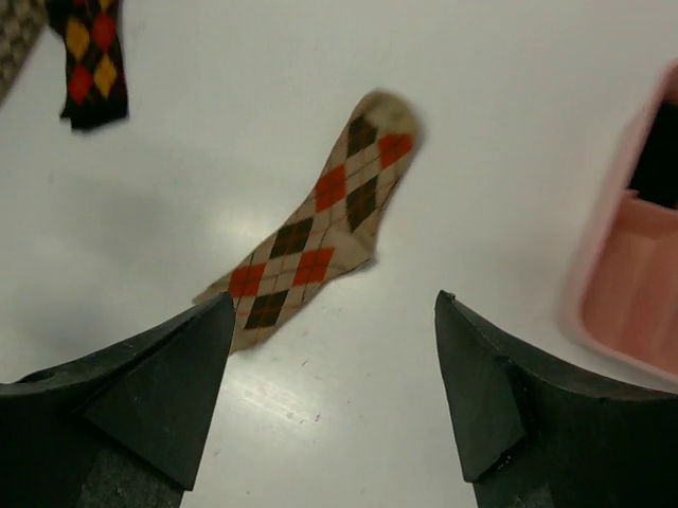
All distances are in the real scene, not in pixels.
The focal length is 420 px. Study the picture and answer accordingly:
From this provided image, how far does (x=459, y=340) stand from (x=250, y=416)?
346 mm

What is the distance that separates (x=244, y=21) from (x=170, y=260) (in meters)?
0.298

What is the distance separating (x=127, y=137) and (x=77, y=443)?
1.690 ft

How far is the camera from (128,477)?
8.0 cm

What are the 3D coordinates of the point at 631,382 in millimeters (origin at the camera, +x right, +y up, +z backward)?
(236, -109, -343)

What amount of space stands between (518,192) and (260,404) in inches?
12.70

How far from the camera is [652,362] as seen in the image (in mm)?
318

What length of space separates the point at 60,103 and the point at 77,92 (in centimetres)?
3.5

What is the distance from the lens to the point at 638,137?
12.13 inches

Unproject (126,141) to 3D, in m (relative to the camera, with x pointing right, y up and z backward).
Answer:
(-0.266, 0.133, -0.497)

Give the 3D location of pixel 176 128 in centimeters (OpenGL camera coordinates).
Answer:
(-20.1, 14.5, -48.6)

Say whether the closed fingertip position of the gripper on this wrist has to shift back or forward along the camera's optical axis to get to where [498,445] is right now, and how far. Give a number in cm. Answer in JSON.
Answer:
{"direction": "back", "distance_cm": 6.6}

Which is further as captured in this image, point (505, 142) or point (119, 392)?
point (505, 142)

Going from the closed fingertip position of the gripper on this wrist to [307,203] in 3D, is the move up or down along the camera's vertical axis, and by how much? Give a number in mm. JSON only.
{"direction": "up", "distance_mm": 68}

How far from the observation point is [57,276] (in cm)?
48.0

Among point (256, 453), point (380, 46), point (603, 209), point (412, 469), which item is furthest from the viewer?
point (380, 46)

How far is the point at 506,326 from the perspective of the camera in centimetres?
37.4

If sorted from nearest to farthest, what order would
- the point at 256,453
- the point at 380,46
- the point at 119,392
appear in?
the point at 119,392, the point at 256,453, the point at 380,46

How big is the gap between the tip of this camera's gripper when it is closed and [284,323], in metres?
0.278

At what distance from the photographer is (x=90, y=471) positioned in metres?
0.069

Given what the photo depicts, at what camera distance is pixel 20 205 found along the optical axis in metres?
0.511

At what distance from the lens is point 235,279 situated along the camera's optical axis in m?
0.431

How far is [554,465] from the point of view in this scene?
0.206ft

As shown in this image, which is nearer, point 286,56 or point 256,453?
point 256,453

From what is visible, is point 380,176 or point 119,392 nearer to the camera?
point 119,392

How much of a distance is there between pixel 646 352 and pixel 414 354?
0.605 ft

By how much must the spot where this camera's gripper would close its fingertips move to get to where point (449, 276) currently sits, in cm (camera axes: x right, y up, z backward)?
(10.1, -0.5, -24.3)
